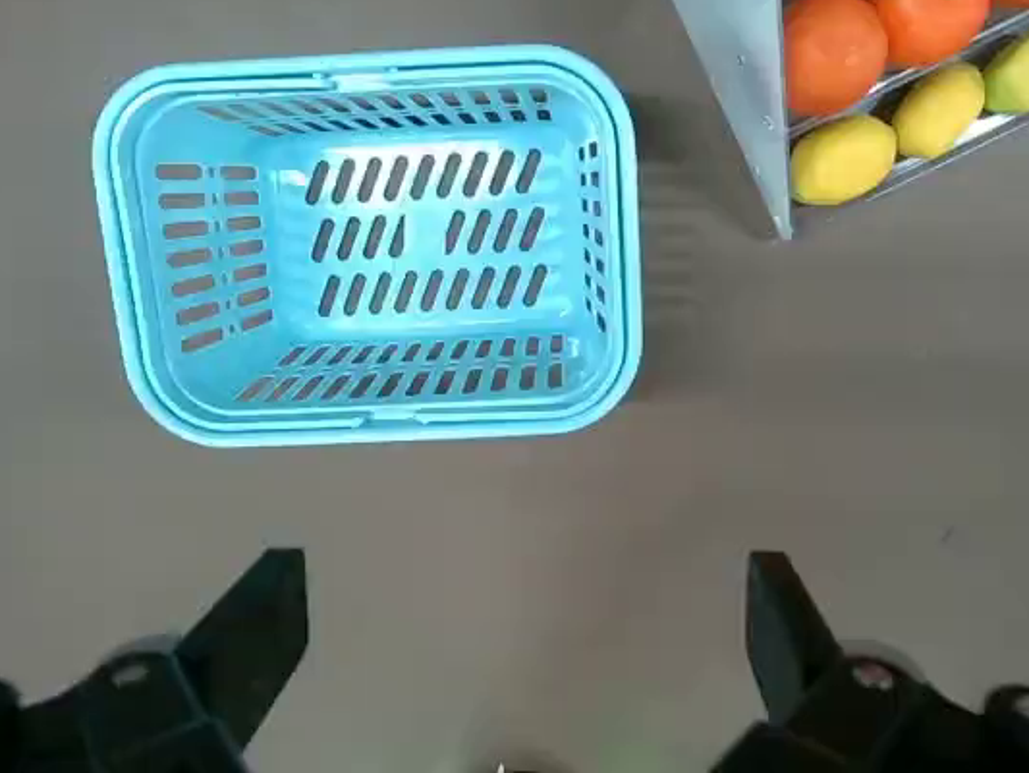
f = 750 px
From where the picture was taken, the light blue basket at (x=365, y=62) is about 17.1 in away.
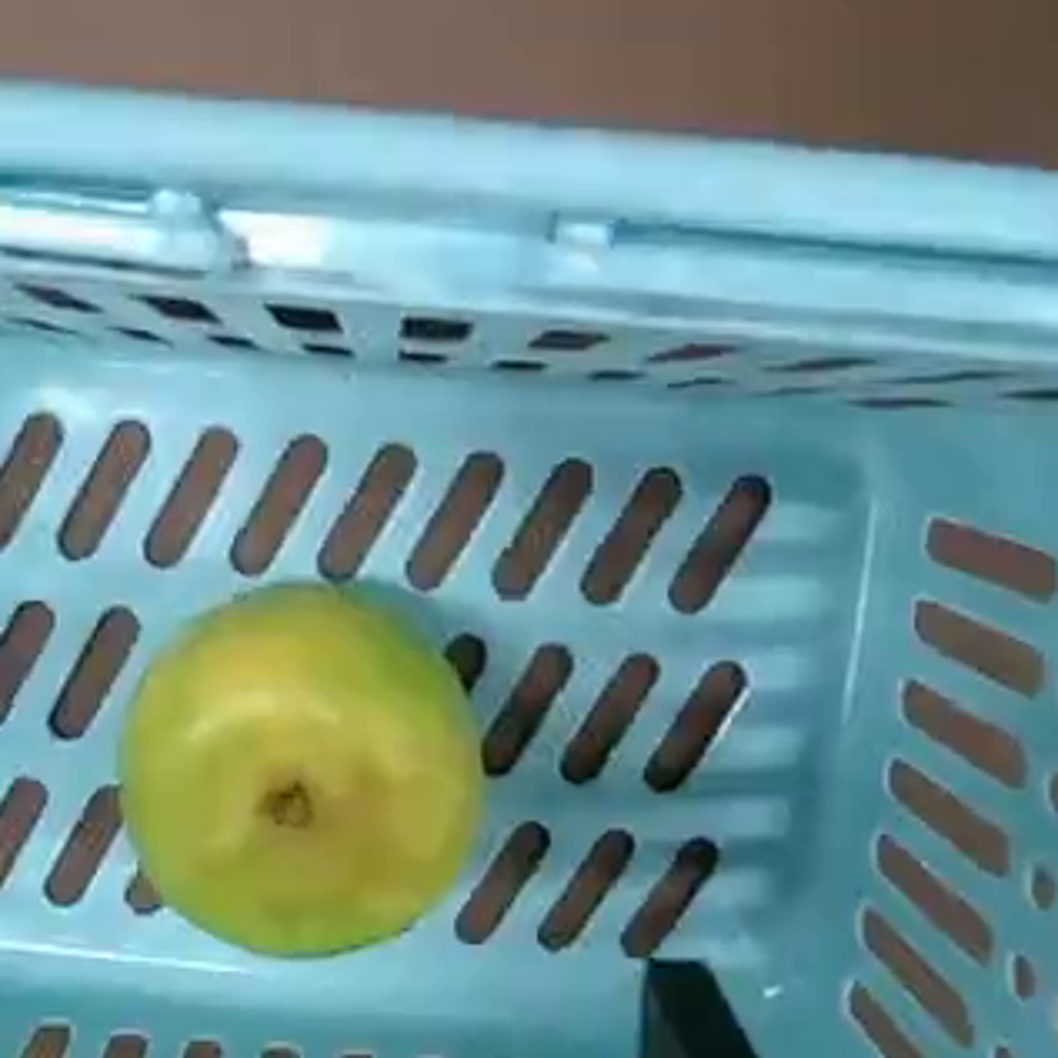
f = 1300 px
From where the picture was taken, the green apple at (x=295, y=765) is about 10.5 in away.
